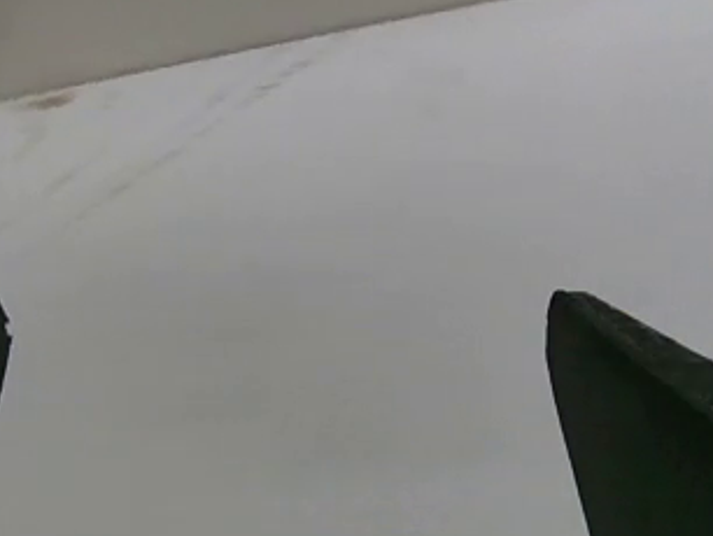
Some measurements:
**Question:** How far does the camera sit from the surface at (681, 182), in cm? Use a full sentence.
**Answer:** From where the picture was taken, the surface at (681, 182) is about 40.2 centimetres away.

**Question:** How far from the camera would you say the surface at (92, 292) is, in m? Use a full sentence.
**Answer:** Relative to the camera, the surface at (92, 292) sits at a depth of 0.466 metres.

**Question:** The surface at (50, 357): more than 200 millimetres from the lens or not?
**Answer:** Yes.

